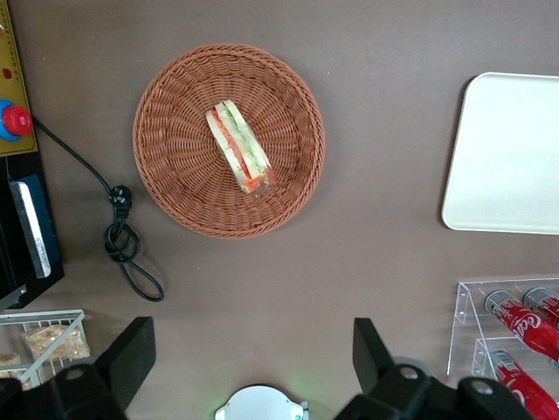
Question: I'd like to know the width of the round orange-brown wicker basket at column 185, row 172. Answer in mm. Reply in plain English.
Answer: The round orange-brown wicker basket at column 185, row 172 measures 289 mm across.

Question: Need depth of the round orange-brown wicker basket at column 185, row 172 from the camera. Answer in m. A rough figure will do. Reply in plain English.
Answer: From the viewpoint of this photo, the round orange-brown wicker basket at column 185, row 172 is 0.57 m away.

